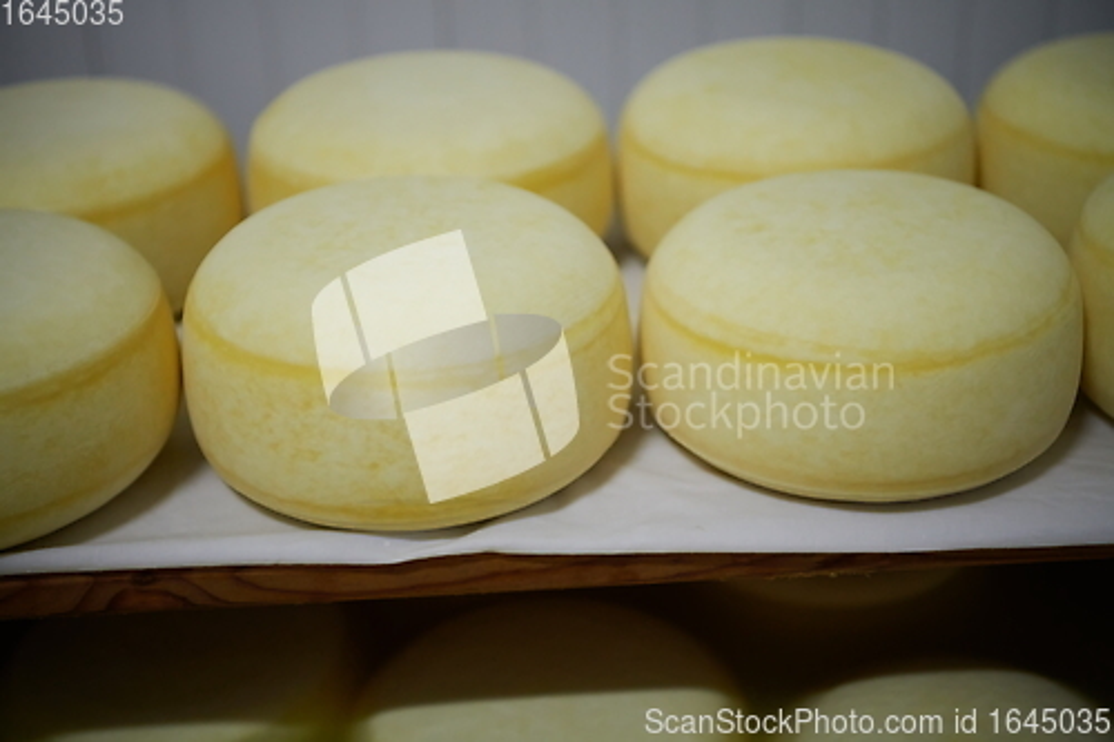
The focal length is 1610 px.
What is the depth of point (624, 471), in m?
0.972
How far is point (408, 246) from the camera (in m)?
0.923
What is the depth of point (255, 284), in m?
0.902
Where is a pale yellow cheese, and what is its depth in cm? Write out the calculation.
Location: (379, 453)
Endpoints: (188, 386), (624, 310)
Apparent size = √((624 - 188)² + (386 - 310)²) = 443 px
Real size ≈ 25.0 cm
Distance = focal length · real size / apparent size = 1610 · 25.0 / 443 = 90.9 cm
